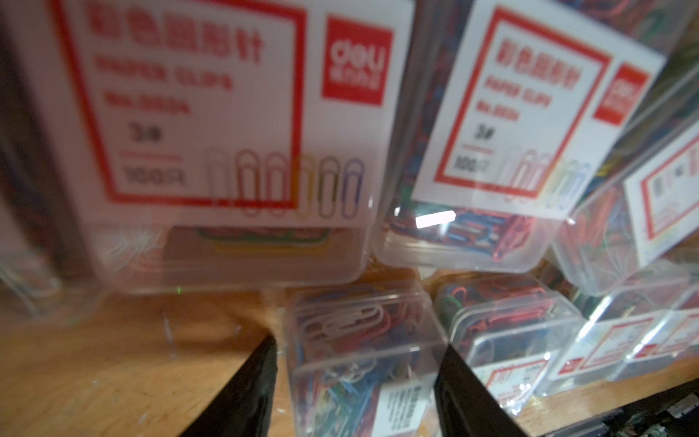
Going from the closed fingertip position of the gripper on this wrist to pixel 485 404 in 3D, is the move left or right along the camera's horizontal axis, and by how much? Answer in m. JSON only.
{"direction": "right", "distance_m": 0.034}

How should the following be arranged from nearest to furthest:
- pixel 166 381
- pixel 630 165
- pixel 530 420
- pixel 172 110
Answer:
pixel 172 110 < pixel 630 165 < pixel 166 381 < pixel 530 420

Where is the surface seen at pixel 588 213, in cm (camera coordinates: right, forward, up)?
(6.4, 6.6, -0.1)

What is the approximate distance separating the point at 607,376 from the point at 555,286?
0.252ft

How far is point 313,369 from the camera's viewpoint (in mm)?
71

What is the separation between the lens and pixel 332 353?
2.85 inches

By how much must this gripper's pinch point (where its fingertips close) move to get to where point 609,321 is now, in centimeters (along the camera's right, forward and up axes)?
(10.3, 0.4, 0.9)

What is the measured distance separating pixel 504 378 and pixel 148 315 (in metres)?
0.128

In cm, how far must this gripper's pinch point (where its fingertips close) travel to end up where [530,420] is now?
22.7

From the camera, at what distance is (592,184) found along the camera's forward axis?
63mm

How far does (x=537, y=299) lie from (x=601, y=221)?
0.125ft

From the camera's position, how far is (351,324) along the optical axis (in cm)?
7.8

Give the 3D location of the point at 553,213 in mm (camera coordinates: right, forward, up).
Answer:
(50, 61, 0)

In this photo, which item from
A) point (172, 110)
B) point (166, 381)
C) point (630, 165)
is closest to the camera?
point (172, 110)

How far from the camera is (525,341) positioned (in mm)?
92

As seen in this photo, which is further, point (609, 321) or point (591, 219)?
point (609, 321)

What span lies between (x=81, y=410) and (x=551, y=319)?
0.571 ft

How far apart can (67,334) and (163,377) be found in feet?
0.104

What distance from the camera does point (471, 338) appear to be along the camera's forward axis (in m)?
0.087

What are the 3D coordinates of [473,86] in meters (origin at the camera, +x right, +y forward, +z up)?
(0.020, 0.042, 0.020)

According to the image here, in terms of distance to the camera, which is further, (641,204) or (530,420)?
(530,420)

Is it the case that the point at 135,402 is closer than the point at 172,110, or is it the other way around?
the point at 172,110

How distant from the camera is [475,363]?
88 millimetres

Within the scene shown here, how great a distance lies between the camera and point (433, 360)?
80 mm

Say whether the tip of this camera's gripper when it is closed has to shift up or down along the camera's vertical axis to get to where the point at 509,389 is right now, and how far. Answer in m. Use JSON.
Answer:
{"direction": "down", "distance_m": 0.018}

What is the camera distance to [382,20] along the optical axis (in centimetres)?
3.4

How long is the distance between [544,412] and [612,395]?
95 mm
